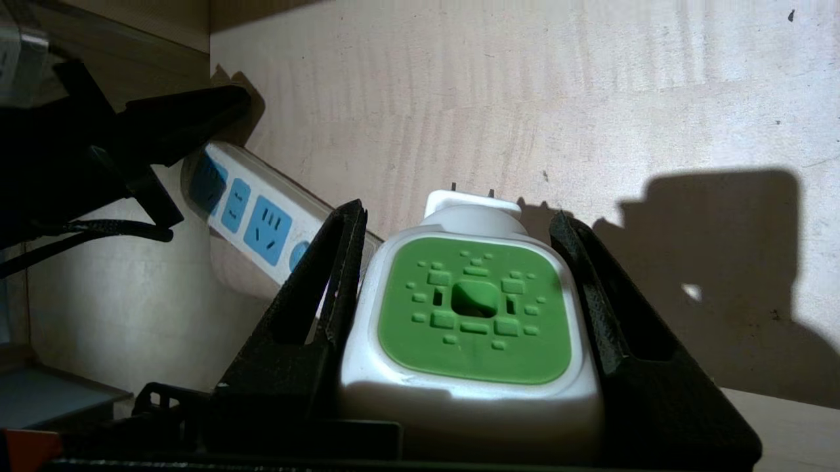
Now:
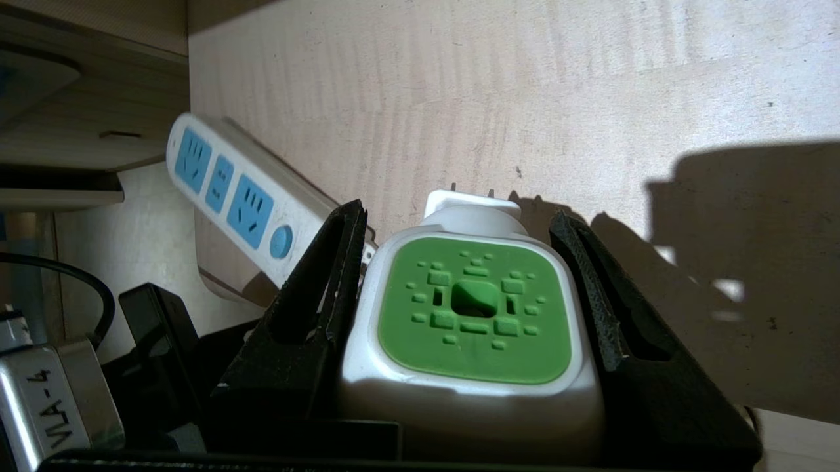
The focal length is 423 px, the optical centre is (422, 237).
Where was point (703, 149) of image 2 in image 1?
[717, 159]
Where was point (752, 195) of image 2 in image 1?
[759, 201]
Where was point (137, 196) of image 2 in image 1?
hidden
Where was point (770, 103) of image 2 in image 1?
[778, 122]
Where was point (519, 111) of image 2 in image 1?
[547, 119]
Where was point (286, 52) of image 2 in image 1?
[314, 55]
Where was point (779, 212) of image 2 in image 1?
[783, 216]
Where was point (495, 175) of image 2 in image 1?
[522, 178]
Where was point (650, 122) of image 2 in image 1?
[669, 135]
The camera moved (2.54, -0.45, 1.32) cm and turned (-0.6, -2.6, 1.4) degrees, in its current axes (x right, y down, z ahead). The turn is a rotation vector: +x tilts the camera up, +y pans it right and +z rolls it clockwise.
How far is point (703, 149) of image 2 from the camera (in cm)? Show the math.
In image 1: (717, 159)
Lens distortion: small
Without the rotation = (717, 159) rotated by (0.6, 2.6, -1.4) degrees = (745, 144)
Parallax in x = 745 - 703 = 42 px
Pixels from centre = 745 - 422 = 323 px
Depth = (focal length * move right - pixels from centre * move ahead) / parallax = (423 * 2.54 - 323 * 1.32) / 42 = (1074.42 - 426.36) / 42 = 648.06 / 42 = 15.4 cm
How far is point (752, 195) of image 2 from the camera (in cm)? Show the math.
In image 1: (759, 201)
Lens distortion: small
Without the rotation = (759, 201) rotated by (0.6, 2.6, -1.4) degrees = (791, 186)
Parallax in x = 791 - 752 = 39 px
Pixels from centre = 791 - 422 = 369 px
Depth = (focal length * move right - pixels from centre * move ahead) / parallax = (423 * 2.54 - 369 * 1.32) / 39 = (1074.42 - 487.08) / 39 = 587.34 / 39 = 15.1 cm
